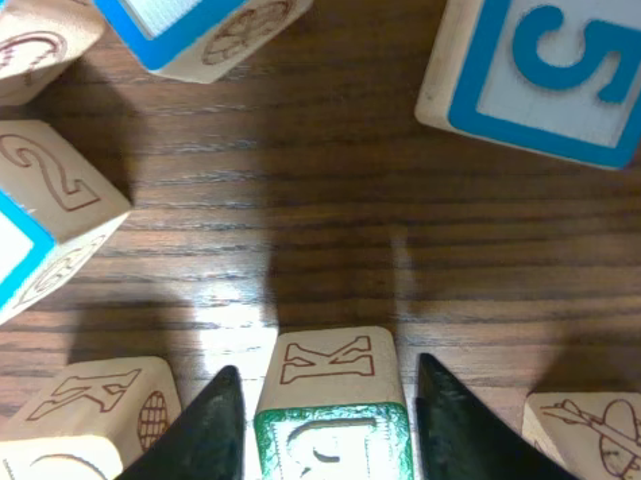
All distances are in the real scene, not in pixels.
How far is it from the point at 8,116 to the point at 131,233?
38 mm

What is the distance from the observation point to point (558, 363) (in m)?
0.112

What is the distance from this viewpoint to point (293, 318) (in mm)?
111

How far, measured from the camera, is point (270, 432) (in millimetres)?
84

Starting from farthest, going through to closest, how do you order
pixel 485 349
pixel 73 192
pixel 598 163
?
pixel 485 349, pixel 73 192, pixel 598 163

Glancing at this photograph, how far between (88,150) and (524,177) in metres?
0.101

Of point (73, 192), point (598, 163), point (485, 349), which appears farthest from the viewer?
point (485, 349)

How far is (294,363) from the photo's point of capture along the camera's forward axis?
9.8cm

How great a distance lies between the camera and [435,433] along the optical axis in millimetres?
79

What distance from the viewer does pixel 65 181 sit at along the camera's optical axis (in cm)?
9.0

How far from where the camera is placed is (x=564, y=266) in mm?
104

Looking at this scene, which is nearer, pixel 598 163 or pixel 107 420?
pixel 598 163

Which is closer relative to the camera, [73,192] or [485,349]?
[73,192]

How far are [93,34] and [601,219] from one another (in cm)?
11.9

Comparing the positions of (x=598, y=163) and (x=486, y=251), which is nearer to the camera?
(x=598, y=163)

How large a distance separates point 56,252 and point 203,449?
1.73 inches

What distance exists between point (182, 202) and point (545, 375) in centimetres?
10.1

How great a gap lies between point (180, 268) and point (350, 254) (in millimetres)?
42

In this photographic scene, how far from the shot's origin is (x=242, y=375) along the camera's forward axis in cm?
11.7

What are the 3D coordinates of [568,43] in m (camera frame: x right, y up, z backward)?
(0.036, 0.029, -0.063)

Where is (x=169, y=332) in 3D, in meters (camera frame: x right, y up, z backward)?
(-0.040, -0.024, -0.114)

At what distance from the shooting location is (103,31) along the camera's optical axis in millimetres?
94

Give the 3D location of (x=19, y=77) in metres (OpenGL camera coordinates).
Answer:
(-0.061, 0.033, -0.087)
